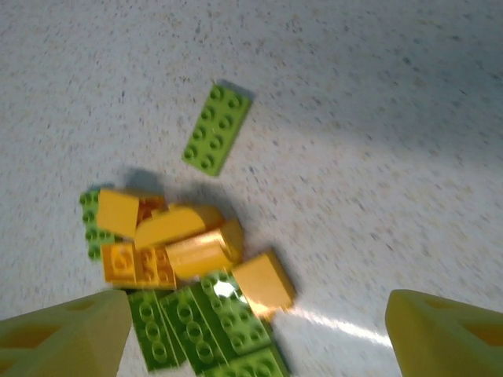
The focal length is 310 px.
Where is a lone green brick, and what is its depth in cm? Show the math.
Position in the image: (216, 128)
Endpoints: (197, 121), (235, 138)
Size in the image = √((235 - 197)² + (138 - 121)²) = 42 px
True size ≈ 3.2 cm
Distance from the camera = focal length × true size / size in the image = 310 × 3.2 / 42 = 23.6 cm
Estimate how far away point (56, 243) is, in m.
0.304
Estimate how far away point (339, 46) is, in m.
0.205
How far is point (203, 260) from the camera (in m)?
0.212
